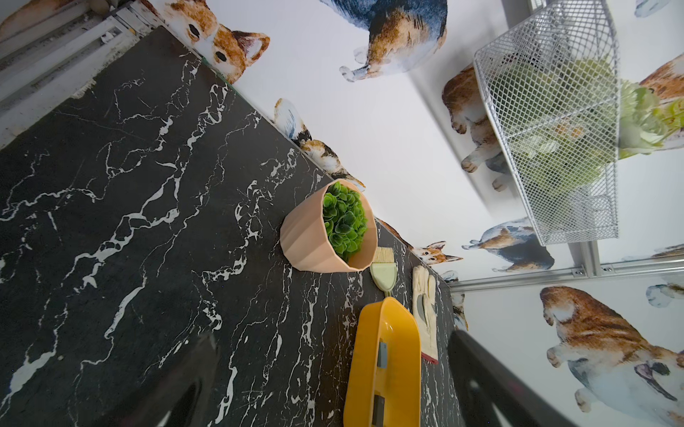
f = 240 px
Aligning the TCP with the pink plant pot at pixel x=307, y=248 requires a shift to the left.
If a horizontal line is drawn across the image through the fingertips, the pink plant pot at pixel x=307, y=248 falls above it.
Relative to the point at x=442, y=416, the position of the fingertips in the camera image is higher.
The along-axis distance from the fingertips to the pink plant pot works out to 22.3 centimetres.
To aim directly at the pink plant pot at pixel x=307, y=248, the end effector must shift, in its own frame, down.
